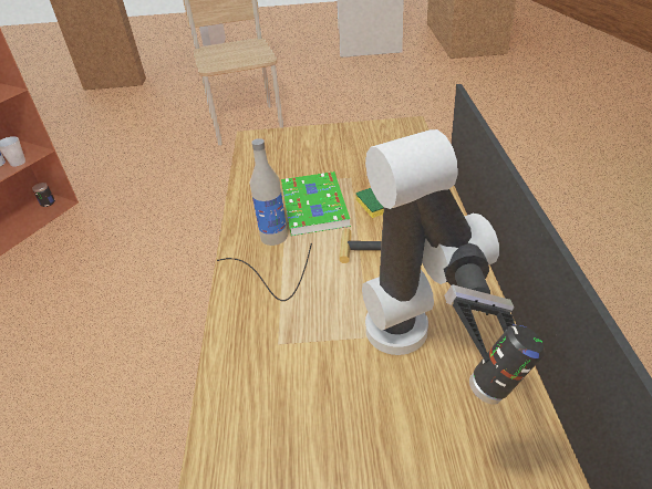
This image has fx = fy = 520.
nearer the camera? the book at <314, 204> or the point at <282, 333>
The closer one is the point at <282, 333>.
distance camera the bottle at <267, 198>
(Unit: centimetres) No need to be exact.
Approximately 132 centimeters.
Please report the distance between the lens and the jar at <506, 364>. (Unit: centimetres) No need to be exact.
It's about 74 centimeters away.
Measure how far the jar at <506, 364> and the bottle at <267, 198> are from each other. (Unit: centimetres) No need to be exact.
About 76 centimeters, straight-line.
The sponge at <369, 203> is how far from the camera? (Unit: centimetres) No need to be exact.
Its depth is about 149 centimeters.
What is the depth value of the point at <475, 160>? (Unit: centimetres) No need to be exact.
It's about 173 centimeters away.
